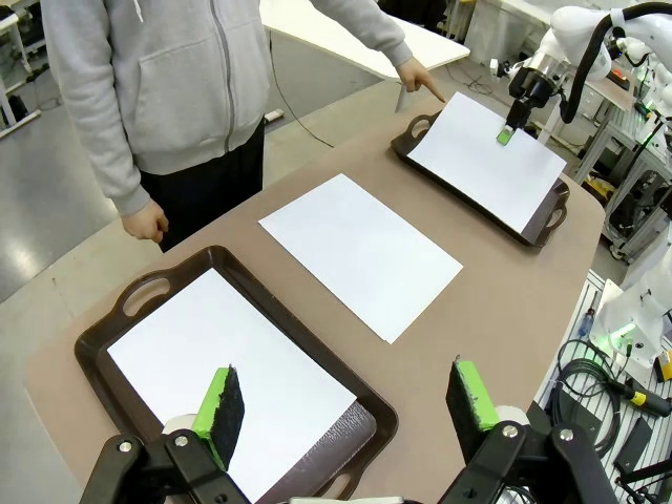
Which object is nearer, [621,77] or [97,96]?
[97,96]

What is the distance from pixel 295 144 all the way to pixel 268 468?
2.08m

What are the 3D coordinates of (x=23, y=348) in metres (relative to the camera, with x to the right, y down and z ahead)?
(-1.364, 0.409, 1.248)

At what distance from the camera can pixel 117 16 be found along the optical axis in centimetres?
41.9

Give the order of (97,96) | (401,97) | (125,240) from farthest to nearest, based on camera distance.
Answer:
(125,240) > (401,97) > (97,96)

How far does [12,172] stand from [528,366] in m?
2.90

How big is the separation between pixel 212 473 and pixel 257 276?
515mm

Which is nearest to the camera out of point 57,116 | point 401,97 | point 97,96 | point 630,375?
point 97,96

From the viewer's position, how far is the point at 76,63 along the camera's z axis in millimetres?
413

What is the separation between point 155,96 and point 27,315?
1473 millimetres

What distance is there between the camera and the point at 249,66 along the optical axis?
24.82 inches

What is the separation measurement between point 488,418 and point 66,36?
0.62m

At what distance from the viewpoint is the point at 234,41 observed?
1.872 feet

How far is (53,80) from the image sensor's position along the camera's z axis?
2599 millimetres

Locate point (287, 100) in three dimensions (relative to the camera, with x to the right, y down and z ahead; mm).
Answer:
(-316, -1109, 2542)

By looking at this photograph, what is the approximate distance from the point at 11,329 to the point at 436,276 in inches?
71.25

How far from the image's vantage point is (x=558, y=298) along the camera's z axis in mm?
631

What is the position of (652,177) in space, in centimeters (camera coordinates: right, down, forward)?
(219.3, -53.2, 188.0)

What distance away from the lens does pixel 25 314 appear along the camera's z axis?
4.391 feet

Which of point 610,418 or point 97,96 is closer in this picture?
point 97,96

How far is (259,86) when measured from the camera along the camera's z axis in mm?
688

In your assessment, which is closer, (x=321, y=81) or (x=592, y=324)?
(x=592, y=324)

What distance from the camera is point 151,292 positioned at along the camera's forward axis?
21.28 inches
